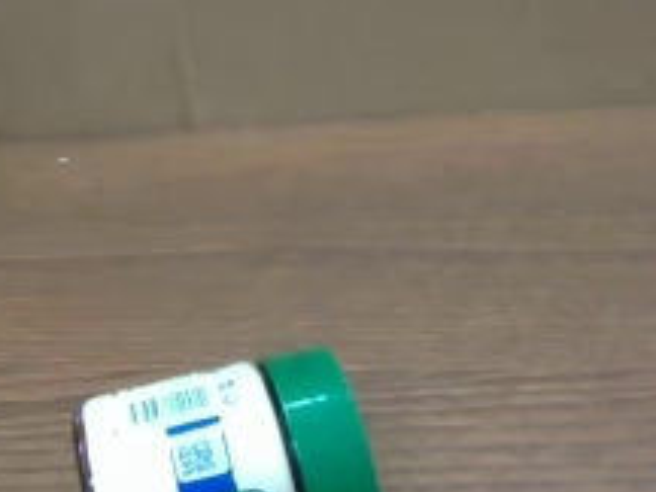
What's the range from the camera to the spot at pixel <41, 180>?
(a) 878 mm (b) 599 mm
b
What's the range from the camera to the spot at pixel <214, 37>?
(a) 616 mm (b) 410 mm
a
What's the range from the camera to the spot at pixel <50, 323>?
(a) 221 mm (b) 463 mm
b
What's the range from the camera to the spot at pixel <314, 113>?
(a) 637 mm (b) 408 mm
a
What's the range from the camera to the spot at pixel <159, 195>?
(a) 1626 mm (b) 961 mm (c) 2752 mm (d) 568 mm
d
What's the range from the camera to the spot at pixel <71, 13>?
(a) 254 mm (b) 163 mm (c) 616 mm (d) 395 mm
c
